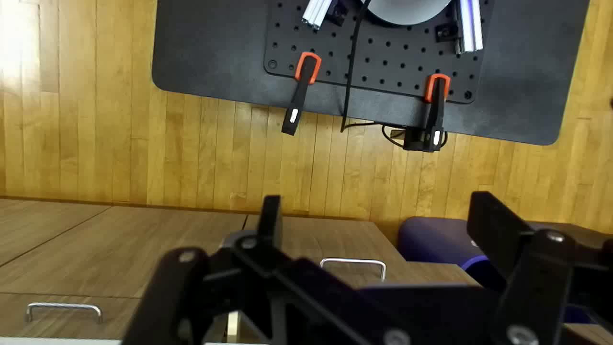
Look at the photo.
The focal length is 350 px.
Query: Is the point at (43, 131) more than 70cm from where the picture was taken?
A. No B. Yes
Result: B
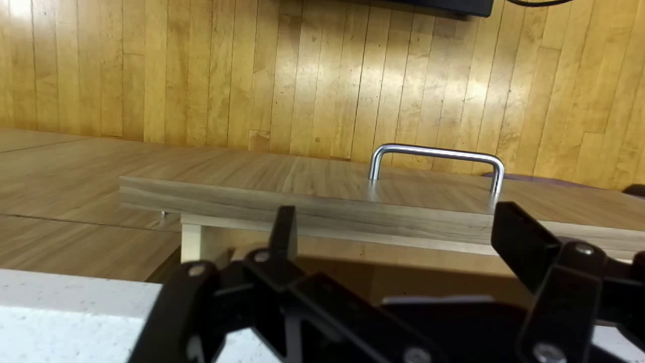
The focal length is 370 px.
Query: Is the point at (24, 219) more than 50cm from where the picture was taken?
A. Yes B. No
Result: B
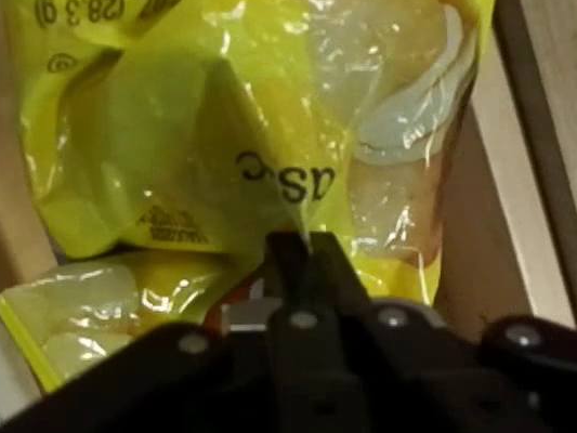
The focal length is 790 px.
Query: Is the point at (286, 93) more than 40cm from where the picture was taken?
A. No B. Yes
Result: A
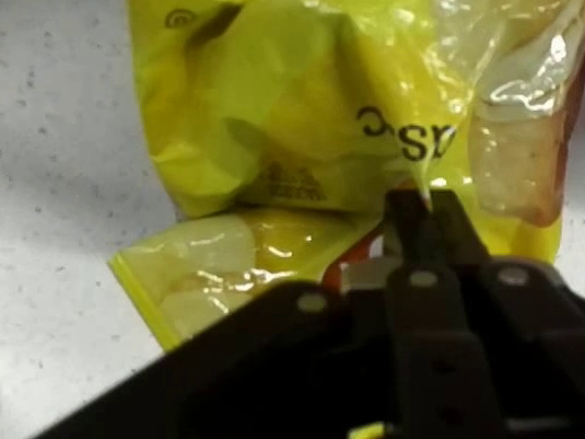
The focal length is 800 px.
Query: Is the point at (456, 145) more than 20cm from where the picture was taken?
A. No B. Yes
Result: A
